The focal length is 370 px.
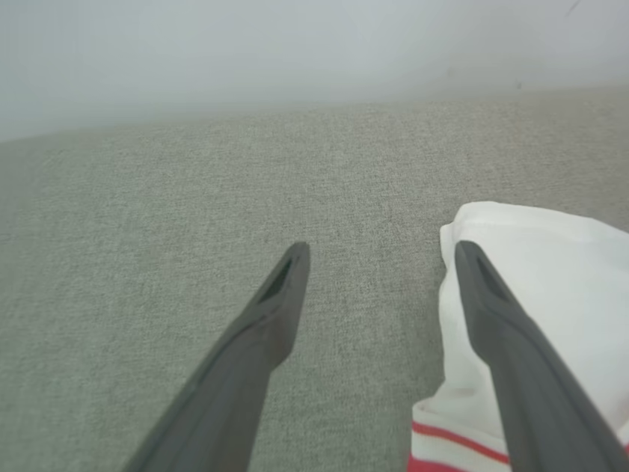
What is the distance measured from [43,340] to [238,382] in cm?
14.9

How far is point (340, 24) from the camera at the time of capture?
14.15 inches

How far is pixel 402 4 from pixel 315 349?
13.56 inches

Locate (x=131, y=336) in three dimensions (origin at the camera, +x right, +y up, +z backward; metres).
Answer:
(-0.078, -0.044, -0.169)

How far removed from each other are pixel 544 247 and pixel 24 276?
260mm

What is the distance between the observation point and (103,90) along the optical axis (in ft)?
1.34

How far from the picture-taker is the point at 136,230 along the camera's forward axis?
0.671 feet

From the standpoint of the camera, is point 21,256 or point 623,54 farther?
point 623,54

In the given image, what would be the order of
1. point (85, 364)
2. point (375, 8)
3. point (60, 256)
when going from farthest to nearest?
point (375, 8) → point (60, 256) → point (85, 364)

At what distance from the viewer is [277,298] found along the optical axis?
87 millimetres

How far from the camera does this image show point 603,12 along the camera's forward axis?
13.45 inches

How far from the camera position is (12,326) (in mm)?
183

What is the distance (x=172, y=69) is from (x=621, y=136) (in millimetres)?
403

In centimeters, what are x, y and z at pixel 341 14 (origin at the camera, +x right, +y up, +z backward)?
(2.7, 21.5, -35.1)

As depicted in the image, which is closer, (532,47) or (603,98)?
(603,98)

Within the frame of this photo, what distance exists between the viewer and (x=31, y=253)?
207 millimetres

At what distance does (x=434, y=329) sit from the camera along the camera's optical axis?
14.9cm

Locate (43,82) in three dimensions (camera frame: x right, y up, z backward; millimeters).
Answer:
(-265, 152, -397)

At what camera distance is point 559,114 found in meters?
0.23

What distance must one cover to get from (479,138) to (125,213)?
8.31 inches

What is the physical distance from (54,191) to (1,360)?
10.1cm

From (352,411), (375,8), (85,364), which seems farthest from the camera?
(375,8)

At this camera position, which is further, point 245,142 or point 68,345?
point 245,142
